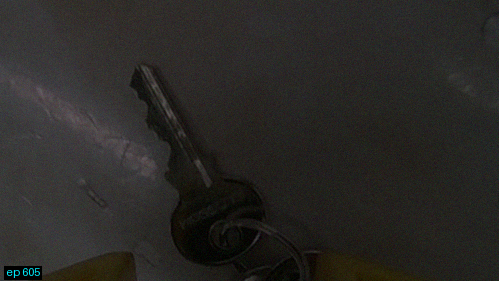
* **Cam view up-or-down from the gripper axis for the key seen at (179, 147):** Up.
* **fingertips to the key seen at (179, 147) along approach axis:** 21 millimeters.
